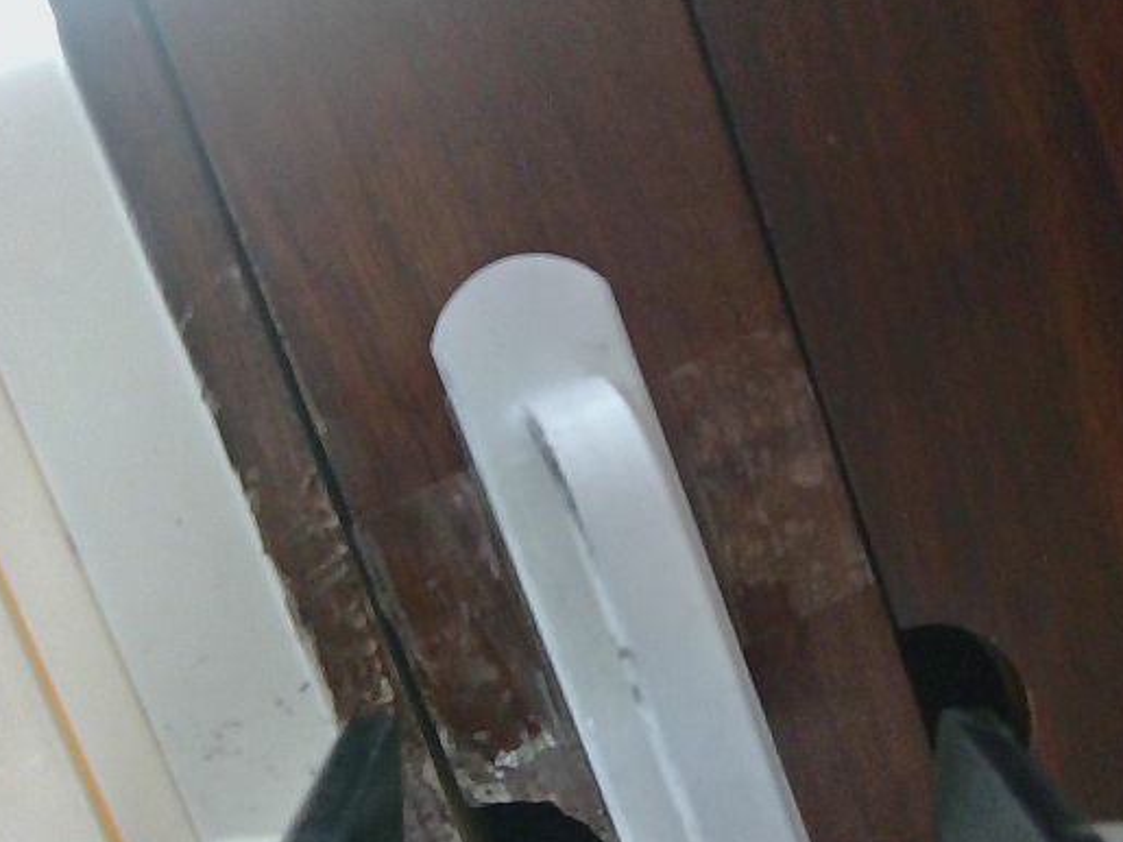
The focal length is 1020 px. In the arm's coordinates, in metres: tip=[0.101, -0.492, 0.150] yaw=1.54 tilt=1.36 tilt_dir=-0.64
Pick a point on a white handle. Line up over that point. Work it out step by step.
White handle: pixel (631, 675)
Going straight down, the gripper lands at: (666, 719)
Gap right in the image ~ -0.003 m
Gap up in the image ~ 0.026 m
Image right, in the arm's axes = (cos(yaw), sin(yaw)) = (cos(1.54), sin(1.54)) = (0.031, 1.000)
Image up, in the arm's axes = (-sin(yaw), cos(yaw)) = (-1.000, 0.031)
Move = gap right * image right + gap up * image up = -0.003 * (0.031, 1.000) + 0.026 * (-1.000, 0.031) = (-0.026, -0.002) m
Goal = tip + move = (0.101, -0.492) + (-0.026, -0.002) = (0.075, -0.494) m
Length of the move = sqrt((-0.026)**2 + (-0.002)**2) = 0.026 m
Lined up before moving (within 0.02 m)? 0.026 >= 0.02, so no
